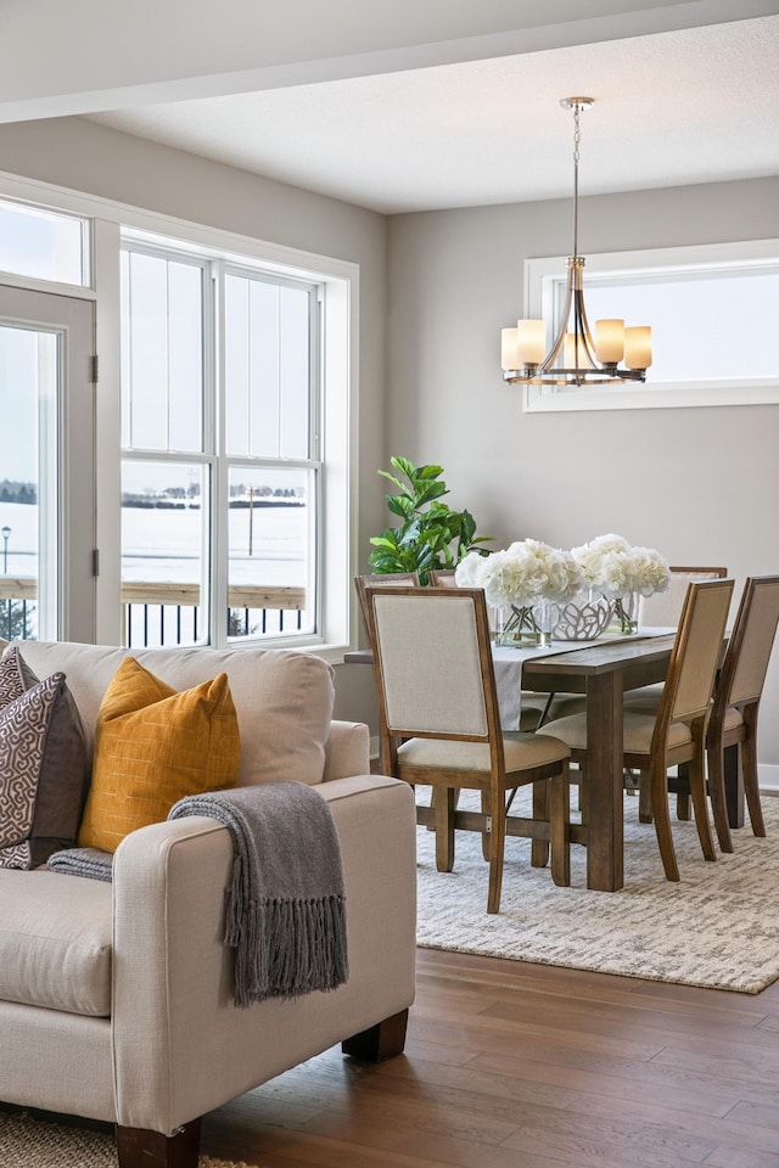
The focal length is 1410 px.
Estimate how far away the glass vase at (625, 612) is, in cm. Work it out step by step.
Endpoints: (625, 594), (627, 635)
Real size ≈ 16.2 cm
Size in pixels = √((627 − 625)² + (635 − 594)²) = 41 px
Distance from the camera = focal length × real size / size in pixels = 1410 × 16.2 / 41 = 557.1 cm
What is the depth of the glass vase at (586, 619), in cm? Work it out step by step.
Endpoints: (551, 614), (613, 614)
Real size ≈ 23.2 cm
Size in pixels = 613 − 551 = 62 px
Distance from the camera = focal length × real size / size in pixels = 1410 × 23.2 / 62 = 527.6 cm
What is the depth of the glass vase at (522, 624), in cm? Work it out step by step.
Endpoints: (495, 635), (543, 635)
Real size ≈ 16.8 cm
Size in pixels = 543 − 495 = 48 px
Distance from the camera = focal length × real size / size in pixels = 1410 × 16.8 / 48 = 493.5 cm
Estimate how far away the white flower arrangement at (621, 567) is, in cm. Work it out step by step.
Endpoints: (577, 566), (668, 566)
Real size ≈ 33.8 cm
Size in pixels = 668 − 577 = 91 px
Distance from the camera = focal length × real size / size in pixels = 1410 × 33.8 / 91 = 523.7 cm
